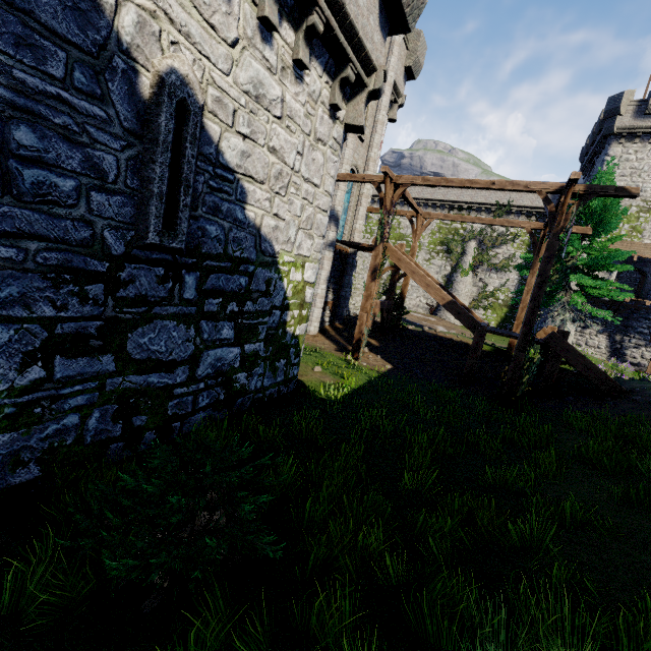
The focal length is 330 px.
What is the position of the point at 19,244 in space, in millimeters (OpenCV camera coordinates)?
(-3204, -848, 3412)

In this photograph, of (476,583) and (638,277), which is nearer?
(476,583)

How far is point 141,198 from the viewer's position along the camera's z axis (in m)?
4.34

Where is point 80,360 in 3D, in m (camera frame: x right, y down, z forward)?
(-3.16, 0.45, 4.21)

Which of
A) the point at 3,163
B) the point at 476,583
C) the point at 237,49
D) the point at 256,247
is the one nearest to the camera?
the point at 3,163

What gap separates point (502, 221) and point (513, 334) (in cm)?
626

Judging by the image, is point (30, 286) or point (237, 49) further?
point (237, 49)

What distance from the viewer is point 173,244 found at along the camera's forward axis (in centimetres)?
480

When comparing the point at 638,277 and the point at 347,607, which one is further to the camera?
the point at 638,277

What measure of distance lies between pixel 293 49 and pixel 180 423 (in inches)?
285

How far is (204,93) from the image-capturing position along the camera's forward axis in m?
4.77

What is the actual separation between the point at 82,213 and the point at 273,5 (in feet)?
15.0

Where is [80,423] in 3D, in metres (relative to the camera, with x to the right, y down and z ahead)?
(-3.31, 1.33, 4.41)

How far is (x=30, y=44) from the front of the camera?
312 centimetres

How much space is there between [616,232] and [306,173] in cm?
3483

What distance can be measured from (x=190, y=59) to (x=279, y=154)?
2.19 meters

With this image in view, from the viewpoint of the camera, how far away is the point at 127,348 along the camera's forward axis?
15.5ft

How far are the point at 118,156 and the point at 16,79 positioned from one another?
3.34 feet

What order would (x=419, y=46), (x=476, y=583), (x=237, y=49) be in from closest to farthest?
(x=476, y=583)
(x=237, y=49)
(x=419, y=46)

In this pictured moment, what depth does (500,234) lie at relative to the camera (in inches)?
1422

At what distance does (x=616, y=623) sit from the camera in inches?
130

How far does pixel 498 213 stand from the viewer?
117ft

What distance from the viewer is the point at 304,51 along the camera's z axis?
6.12 meters
